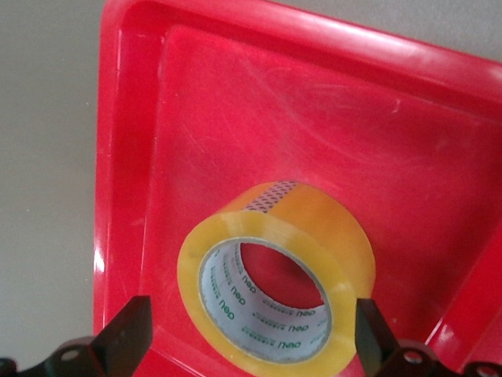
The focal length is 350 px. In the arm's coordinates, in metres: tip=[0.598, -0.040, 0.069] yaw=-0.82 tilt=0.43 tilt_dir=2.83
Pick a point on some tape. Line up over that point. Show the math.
Tape: pixel (279, 282)
Spot straight below the gripper: (303, 239)
Error right in the image ~ -0.017 m
Error up in the image ~ -0.037 m
Image right, in the arm's axes = (cos(yaw), sin(yaw)) = (cos(-0.82), sin(-0.82)) = (0.682, -0.731)
Image up, in the arm's axes = (-sin(yaw), cos(yaw)) = (0.731, 0.682)
Move = error right * image right + error up * image up = -0.017 * (0.682, -0.731) + (-0.037) * (0.731, 0.682) = (-0.039, -0.013) m
Goal = tip + move = (0.598, -0.040) + (-0.039, -0.013) = (0.559, -0.053) m
Length of the move = sqrt((-0.039)**2 + (-0.013)**2) = 0.041 m
Lined up before the move (within 0.02 m)? 0.041 >= 0.02, so no
